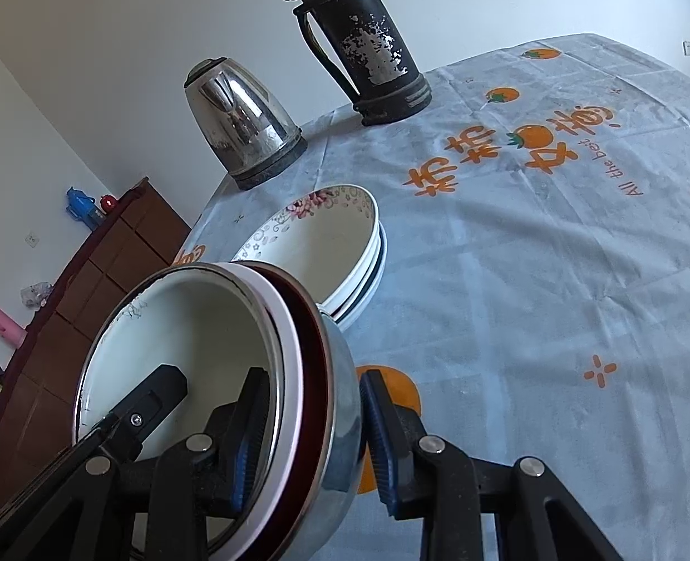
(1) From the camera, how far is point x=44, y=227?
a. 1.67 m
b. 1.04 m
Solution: a
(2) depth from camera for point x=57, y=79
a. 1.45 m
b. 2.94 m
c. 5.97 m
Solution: a
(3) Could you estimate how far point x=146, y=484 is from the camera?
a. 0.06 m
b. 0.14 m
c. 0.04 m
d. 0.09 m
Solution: a
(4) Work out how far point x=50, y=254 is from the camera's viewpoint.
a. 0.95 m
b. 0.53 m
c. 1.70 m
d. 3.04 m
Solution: c
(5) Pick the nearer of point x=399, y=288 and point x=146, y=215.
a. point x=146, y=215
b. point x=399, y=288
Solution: b
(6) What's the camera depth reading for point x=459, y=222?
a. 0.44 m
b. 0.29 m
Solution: b
